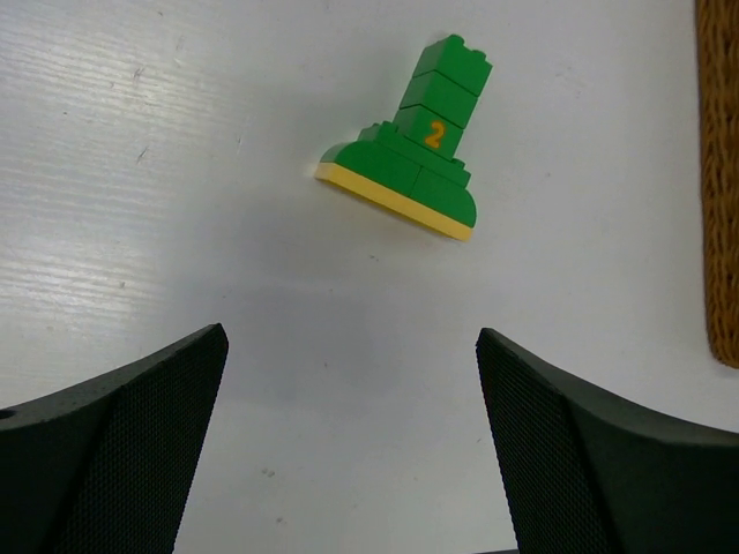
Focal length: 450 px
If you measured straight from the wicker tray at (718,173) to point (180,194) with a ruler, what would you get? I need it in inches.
Roughly 15.6 inches in a straight line.
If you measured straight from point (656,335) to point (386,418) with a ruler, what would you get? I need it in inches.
Roughly 10.1 inches in a straight line.
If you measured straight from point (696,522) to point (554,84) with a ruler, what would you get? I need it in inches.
Roughly 12.1 inches in a straight line.
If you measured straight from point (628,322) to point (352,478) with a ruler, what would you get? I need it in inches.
Roughly 10.3 inches in a straight line.
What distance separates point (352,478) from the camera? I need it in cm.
It's 32.4 centimeters away.
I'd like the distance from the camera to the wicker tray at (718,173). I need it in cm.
It's 35.4 centimeters away.
